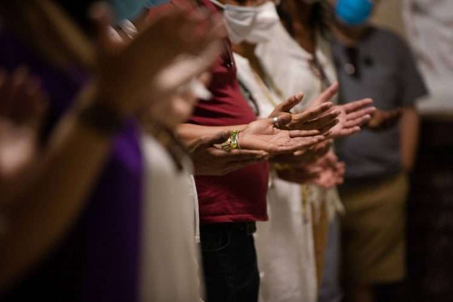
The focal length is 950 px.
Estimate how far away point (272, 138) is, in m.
2.267
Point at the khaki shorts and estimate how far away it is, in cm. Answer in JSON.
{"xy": [374, 231], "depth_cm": 344.8}
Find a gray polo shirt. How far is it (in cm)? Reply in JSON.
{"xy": [386, 92], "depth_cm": 332.0}
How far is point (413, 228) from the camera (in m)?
3.723
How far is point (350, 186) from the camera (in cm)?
339.3
